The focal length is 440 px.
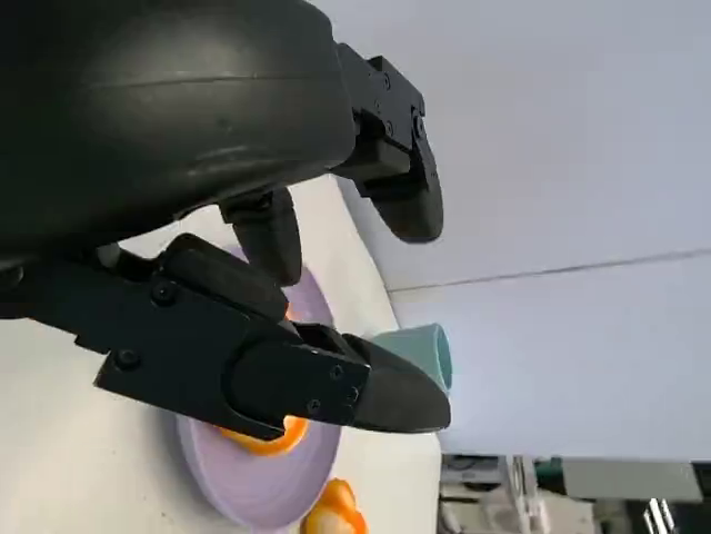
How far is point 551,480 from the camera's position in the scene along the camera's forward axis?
1950 mm

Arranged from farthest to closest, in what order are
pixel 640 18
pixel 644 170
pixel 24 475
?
pixel 644 170
pixel 640 18
pixel 24 475

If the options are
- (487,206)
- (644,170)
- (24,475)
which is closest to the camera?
(24,475)

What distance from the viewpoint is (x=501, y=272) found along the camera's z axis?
624 millimetres

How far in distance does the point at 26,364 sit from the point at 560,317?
2.032 feet

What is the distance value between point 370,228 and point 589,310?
331mm

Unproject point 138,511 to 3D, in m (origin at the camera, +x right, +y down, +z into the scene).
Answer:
(-0.118, 0.128, 0.228)

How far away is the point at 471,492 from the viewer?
1947 mm

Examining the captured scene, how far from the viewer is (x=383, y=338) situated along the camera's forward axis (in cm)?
55.8

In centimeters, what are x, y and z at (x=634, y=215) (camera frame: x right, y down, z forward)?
(32.9, -6.5, 52.2)

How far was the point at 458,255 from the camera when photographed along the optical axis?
632 millimetres

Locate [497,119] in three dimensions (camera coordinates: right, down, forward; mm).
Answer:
(161, -177, 516)

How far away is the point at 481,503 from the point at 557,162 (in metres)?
2.020

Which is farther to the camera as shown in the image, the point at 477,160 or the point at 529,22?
the point at 477,160

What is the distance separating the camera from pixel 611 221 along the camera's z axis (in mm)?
535

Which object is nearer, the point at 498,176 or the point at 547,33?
the point at 547,33

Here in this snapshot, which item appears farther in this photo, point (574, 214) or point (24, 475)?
point (574, 214)

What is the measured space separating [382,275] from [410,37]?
13.36 inches

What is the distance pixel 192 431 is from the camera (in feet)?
0.773

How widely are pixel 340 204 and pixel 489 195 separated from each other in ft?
0.649

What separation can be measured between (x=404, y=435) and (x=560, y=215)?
0.399m

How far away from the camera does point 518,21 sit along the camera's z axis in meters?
0.459

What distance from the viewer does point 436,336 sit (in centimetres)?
51.8
